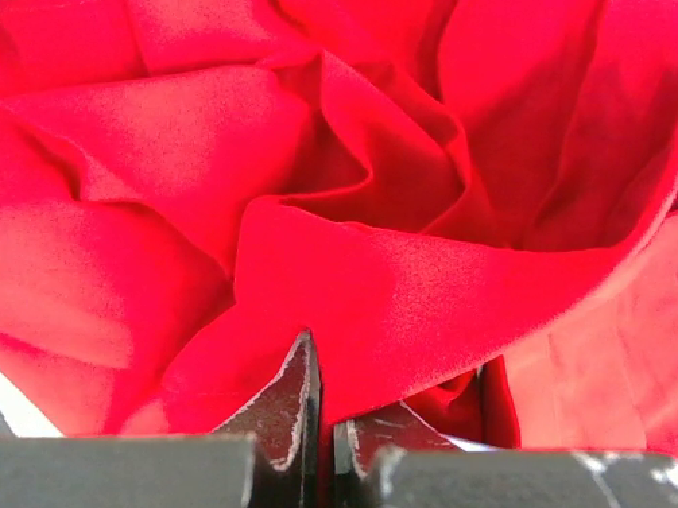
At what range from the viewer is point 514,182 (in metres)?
0.26

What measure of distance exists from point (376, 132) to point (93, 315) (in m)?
0.15

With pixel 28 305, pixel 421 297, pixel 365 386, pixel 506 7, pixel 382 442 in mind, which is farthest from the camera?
pixel 506 7

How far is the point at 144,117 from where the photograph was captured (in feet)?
0.73

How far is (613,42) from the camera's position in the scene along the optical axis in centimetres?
24.3

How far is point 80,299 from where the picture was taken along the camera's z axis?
0.765 ft

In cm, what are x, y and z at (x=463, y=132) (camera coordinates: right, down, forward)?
(5.7, -5.6, 24.8)

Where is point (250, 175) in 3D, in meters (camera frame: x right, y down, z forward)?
(-0.039, -0.034, 0.236)

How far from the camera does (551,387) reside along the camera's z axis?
0.27 m

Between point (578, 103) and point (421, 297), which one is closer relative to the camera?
point (421, 297)

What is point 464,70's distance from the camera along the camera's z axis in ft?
0.85

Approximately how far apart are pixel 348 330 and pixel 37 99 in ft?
0.58

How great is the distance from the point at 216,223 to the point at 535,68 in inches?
6.56

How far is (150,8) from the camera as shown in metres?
0.23

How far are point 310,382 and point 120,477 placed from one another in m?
0.07

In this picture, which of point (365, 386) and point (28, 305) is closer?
point (365, 386)

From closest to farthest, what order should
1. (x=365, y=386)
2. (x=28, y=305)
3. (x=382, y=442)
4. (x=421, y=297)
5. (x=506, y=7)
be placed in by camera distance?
1. (x=382, y=442)
2. (x=365, y=386)
3. (x=421, y=297)
4. (x=28, y=305)
5. (x=506, y=7)

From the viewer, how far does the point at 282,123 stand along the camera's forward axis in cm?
23.7

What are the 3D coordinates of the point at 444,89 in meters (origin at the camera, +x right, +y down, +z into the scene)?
(0.051, -0.079, 0.259)

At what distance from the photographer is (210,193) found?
0.760 ft

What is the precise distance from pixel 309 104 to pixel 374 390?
17.5 centimetres

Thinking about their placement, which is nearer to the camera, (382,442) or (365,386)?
(382,442)

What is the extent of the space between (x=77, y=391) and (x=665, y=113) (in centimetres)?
29.9
